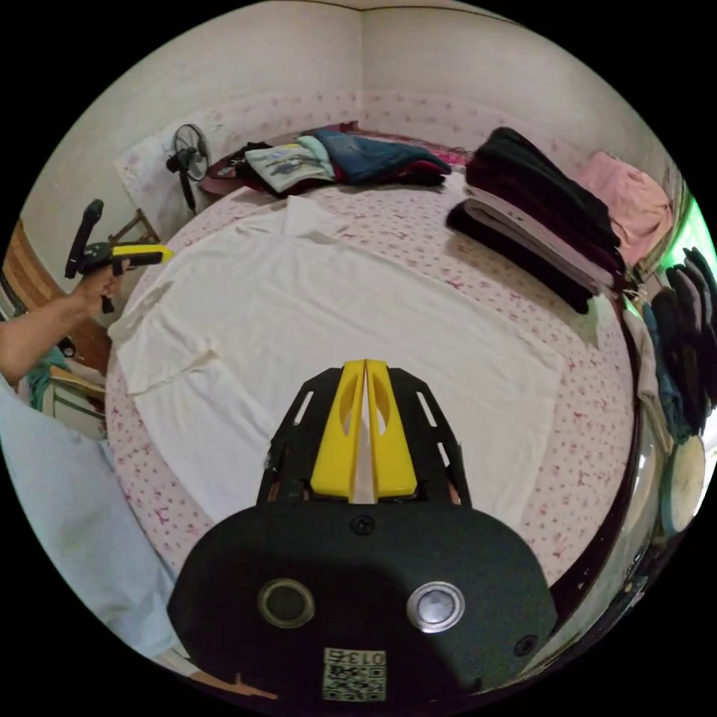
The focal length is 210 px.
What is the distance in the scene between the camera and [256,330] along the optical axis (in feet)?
0.752

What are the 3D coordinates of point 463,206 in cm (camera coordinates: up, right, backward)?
(28.8, 18.6, -29.0)

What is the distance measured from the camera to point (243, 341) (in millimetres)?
223

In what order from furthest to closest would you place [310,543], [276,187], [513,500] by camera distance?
[276,187]
[513,500]
[310,543]

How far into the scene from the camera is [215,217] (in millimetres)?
378

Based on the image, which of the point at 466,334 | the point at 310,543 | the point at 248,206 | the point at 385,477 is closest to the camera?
the point at 310,543

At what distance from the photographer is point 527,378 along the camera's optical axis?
8.08 inches

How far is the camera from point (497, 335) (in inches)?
8.98

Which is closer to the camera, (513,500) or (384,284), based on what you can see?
(513,500)

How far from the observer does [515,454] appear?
0.171 metres

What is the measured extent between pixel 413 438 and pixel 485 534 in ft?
0.138

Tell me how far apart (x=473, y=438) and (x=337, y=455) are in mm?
166

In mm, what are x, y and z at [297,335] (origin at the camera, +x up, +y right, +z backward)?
(33, -71, -226)

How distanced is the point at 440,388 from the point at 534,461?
14.0cm

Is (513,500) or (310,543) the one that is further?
(513,500)

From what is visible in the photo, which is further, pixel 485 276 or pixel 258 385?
pixel 485 276

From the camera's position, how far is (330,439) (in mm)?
74

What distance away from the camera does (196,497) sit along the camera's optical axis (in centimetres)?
15.1

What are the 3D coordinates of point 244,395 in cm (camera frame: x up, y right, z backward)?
(-3.1, -12.0, -19.5)

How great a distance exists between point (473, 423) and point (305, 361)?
0.594 ft

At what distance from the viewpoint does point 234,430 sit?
18.1 cm

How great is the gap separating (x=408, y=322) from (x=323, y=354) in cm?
10.2

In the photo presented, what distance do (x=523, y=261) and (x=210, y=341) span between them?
0.500m
